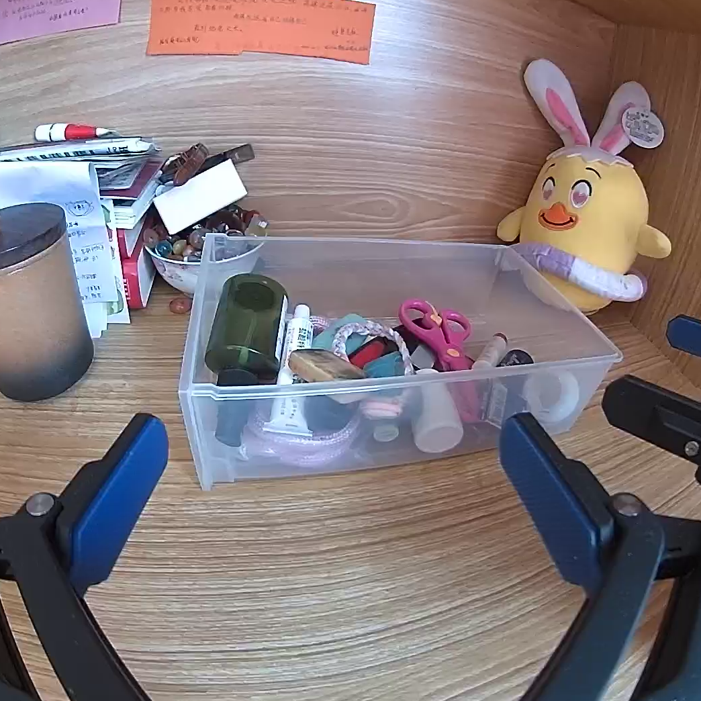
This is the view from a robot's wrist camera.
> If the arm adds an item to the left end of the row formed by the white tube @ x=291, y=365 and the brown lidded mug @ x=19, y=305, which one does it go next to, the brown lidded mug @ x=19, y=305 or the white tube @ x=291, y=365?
the brown lidded mug
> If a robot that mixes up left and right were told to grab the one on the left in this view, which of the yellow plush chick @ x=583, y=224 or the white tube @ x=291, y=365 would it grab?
the yellow plush chick
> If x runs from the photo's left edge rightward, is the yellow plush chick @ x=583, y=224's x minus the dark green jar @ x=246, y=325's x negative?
no
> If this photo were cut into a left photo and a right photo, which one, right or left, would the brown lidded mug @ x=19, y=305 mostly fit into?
left
